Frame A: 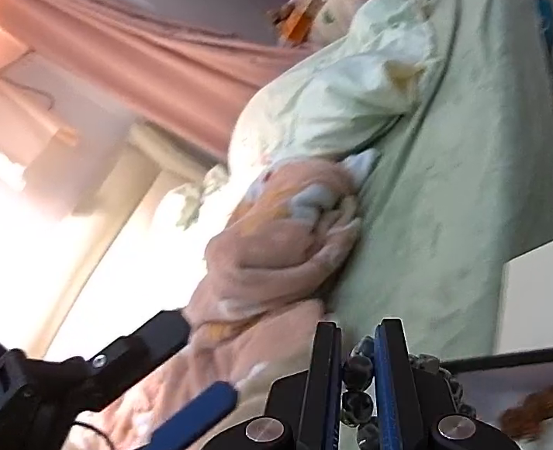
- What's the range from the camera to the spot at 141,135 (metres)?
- approx. 2.49 metres
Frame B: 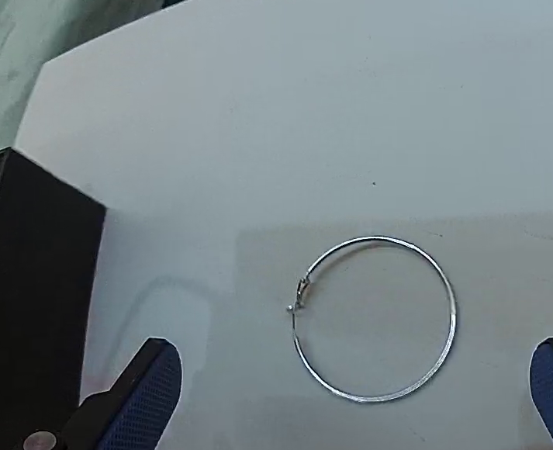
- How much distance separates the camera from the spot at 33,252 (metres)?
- approx. 0.17 metres
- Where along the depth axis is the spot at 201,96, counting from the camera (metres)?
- approx. 0.20 metres
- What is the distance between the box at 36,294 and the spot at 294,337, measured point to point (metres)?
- approx. 0.10 metres
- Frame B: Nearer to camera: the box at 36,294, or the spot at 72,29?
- the box at 36,294
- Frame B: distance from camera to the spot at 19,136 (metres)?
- approx. 0.27 metres
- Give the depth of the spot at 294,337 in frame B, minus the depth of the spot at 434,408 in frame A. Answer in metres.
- 0.06 metres
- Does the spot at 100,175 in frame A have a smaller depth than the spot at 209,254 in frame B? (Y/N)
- N
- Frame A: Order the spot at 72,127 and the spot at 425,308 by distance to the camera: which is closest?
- the spot at 425,308
